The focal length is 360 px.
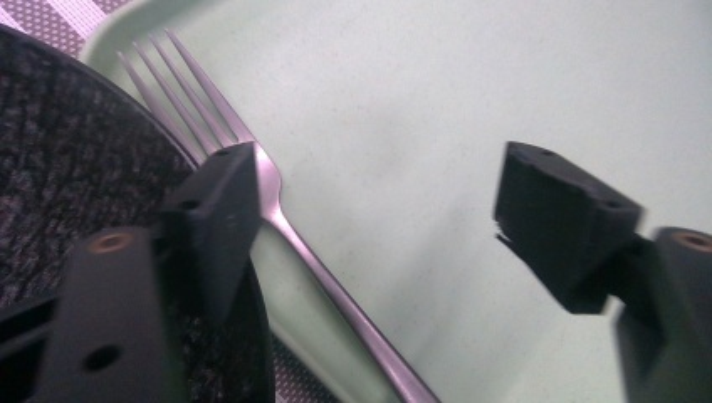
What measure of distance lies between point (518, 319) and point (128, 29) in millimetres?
180

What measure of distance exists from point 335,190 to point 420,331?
0.061 m

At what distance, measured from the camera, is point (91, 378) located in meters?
0.045

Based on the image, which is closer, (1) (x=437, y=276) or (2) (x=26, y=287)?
(2) (x=26, y=287)

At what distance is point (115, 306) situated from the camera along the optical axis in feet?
0.183

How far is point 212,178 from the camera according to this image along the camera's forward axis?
82mm

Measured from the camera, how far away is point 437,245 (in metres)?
0.141

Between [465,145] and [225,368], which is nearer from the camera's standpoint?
[225,368]

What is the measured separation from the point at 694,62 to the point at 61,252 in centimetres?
30.6

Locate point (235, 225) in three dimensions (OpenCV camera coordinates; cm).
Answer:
(-2.8, 0.6, 8.5)

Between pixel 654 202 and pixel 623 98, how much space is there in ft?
0.178

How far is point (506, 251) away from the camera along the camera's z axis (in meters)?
0.149

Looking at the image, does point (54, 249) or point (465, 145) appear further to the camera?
point (465, 145)

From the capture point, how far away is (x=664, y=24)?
0.201 metres

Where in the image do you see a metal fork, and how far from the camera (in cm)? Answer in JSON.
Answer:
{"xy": [277, 209], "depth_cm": 12.7}

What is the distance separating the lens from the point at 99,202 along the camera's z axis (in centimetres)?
10.0

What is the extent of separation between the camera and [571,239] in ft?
0.269

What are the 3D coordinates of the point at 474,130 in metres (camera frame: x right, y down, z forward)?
(0.051, -0.030, 0.154)
